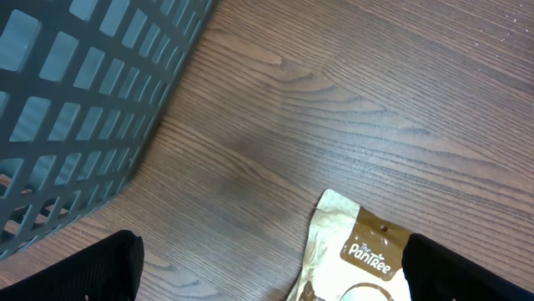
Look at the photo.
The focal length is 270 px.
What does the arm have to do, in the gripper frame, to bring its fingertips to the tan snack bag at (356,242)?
0.096m right, then 0.145m down, then 0.148m forward
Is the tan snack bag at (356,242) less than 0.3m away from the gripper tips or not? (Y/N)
Y
